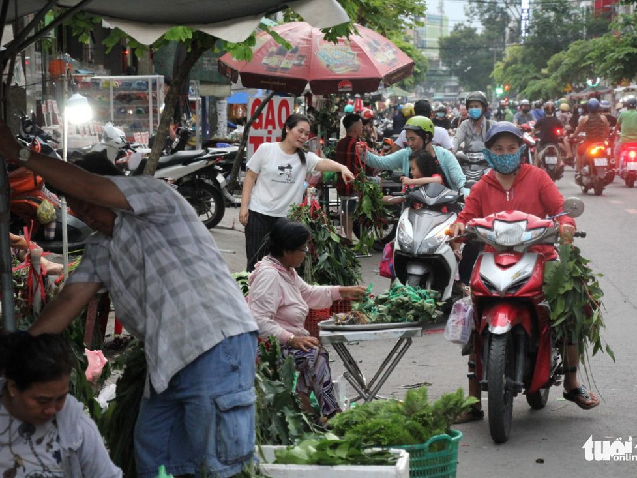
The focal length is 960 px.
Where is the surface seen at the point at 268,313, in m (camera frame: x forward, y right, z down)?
(5.30, -0.28, 0.42)

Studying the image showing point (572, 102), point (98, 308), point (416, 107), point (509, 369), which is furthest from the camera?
point (572, 102)

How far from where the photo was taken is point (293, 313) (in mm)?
5416

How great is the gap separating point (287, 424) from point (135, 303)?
3.88ft

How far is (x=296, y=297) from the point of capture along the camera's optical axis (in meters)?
5.49

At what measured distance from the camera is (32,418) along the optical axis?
9.69 feet

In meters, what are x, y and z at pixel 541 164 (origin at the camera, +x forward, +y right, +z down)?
(22.74, 5.32, -1.79)

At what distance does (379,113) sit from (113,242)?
53128 mm

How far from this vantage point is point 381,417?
4294 mm

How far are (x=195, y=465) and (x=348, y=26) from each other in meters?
6.23

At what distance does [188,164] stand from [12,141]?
11.0 metres

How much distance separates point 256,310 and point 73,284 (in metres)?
2.02

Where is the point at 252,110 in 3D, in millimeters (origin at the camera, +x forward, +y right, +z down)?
(14332, -986, -1924)

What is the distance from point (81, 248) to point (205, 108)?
20.8 m

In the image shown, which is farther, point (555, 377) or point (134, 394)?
point (555, 377)

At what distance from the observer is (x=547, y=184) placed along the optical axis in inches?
246

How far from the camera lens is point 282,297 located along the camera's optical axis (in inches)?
212

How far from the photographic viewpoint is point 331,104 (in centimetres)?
1634

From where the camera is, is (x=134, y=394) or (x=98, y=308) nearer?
(x=134, y=394)

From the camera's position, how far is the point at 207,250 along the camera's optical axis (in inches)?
132

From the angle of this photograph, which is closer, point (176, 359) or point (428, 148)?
point (176, 359)

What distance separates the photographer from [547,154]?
22581 millimetres

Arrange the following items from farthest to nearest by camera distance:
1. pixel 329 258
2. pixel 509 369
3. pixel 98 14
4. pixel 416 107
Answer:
1. pixel 416 107
2. pixel 329 258
3. pixel 509 369
4. pixel 98 14
